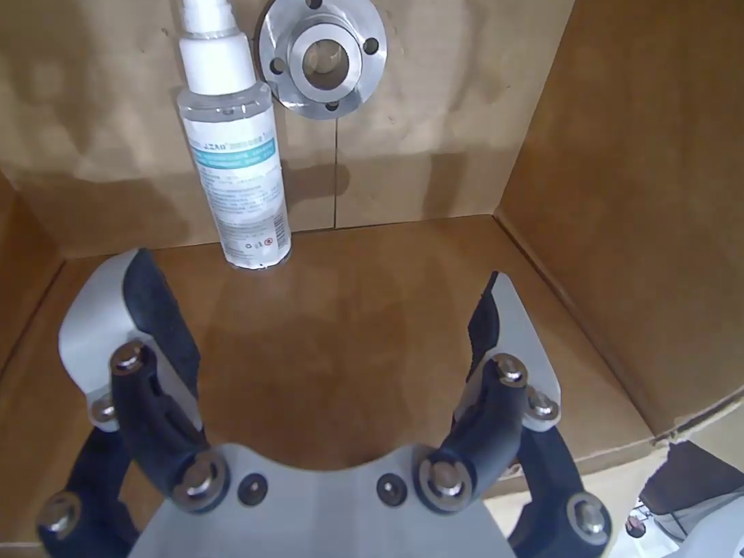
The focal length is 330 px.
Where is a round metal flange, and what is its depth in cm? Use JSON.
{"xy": [321, 48], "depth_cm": 13.3}
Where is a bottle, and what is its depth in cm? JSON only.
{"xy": [227, 111], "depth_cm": 12.2}
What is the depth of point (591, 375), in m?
0.142
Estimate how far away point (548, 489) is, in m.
0.067
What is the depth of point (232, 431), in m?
0.130
